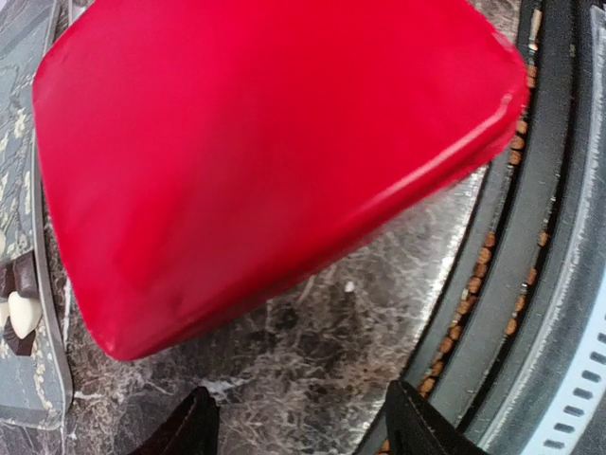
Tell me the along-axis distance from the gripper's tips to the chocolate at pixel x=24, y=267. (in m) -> 0.075
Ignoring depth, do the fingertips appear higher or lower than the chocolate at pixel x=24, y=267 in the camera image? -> lower
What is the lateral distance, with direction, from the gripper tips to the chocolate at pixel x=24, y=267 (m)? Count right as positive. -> -0.183
